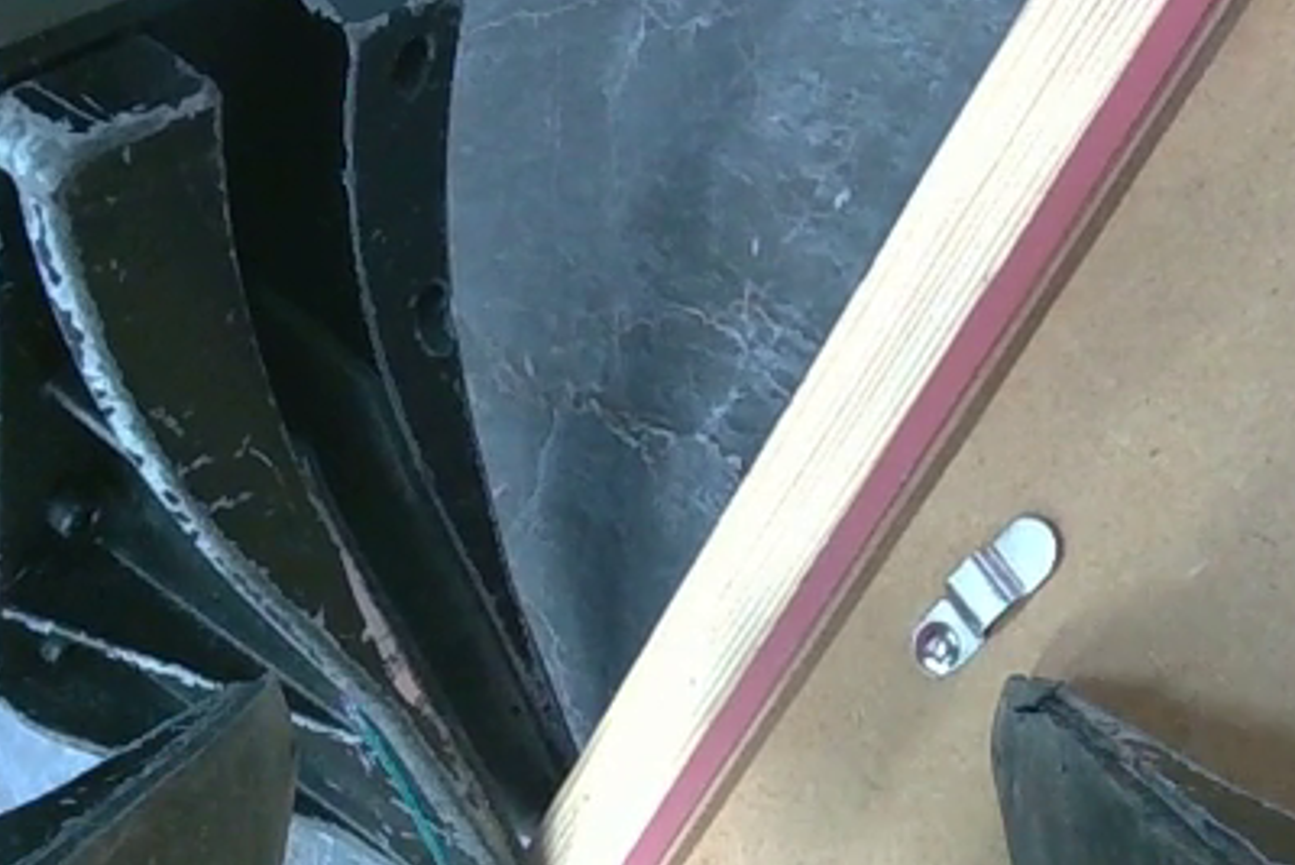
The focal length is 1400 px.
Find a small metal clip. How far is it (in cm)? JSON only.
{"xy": [1002, 571], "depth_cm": 15.5}
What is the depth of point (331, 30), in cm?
14.8
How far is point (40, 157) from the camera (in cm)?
12.2
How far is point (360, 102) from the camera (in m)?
0.153
